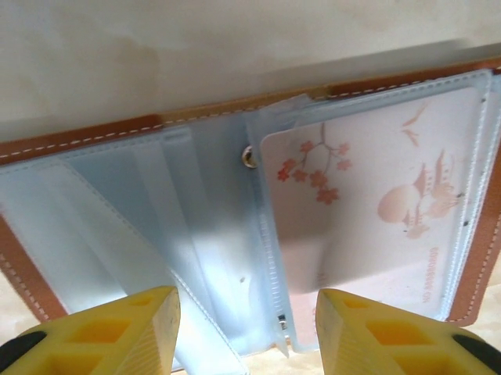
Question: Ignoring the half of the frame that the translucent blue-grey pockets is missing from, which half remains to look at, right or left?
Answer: left

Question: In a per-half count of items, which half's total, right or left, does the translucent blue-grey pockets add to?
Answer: left

